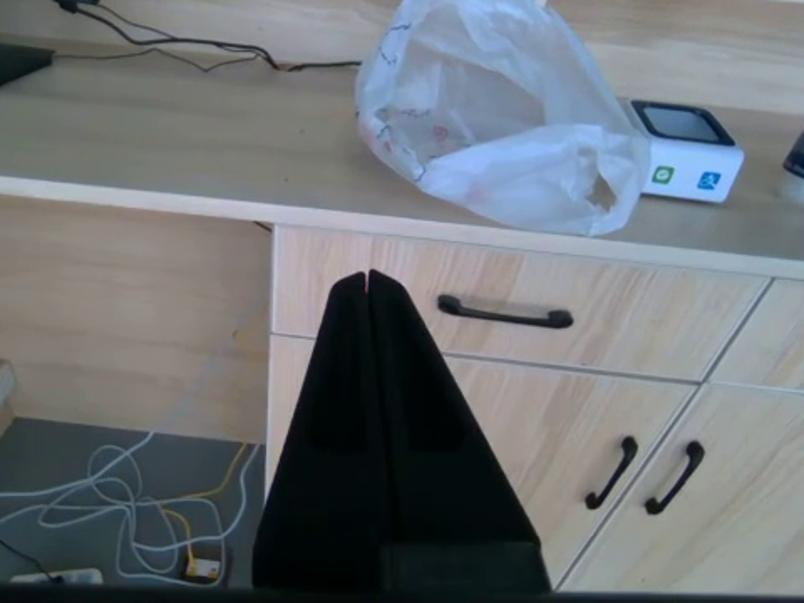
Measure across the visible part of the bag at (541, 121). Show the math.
Actual size ≈ 27.4 cm
Opposite edges: (373, 51), (646, 166)
Size in the image = √((646 − 373)² + (166 − 51)²) = 296 px
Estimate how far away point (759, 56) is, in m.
0.824
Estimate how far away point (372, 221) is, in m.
0.491
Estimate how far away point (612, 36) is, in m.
0.813
